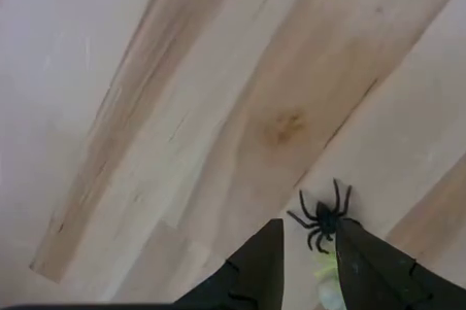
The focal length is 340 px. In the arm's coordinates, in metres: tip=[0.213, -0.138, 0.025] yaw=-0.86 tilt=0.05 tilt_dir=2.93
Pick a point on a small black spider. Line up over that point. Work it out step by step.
Small black spider: pixel (326, 218)
Going straight down, the gripper lands at: (307, 190)
Offset right in the picture ~ 0.008 m
Offset up in the picture ~ -0.014 m
Picture right, in the arm's axes = (cos(yaw), sin(yaw)) = (cos(-0.86), sin(-0.86)) = (0.652, -0.758)
Picture up, in the arm's axes = (-sin(yaw), cos(yaw)) = (0.758, 0.652)
Move = offset right * picture right + offset up * picture up = 0.008 * (0.652, -0.758) + (-0.014) * (0.758, 0.652) = (-0.005, -0.015) m
Target = tip + move = (0.213, -0.138) + (-0.005, -0.015) = (0.208, -0.153) m
Distance to move = sqrt((-0.005)**2 + (-0.015)**2) = 0.016 m
Already lined up (within 0.02 m)? 0.016 < 0.02, so yes
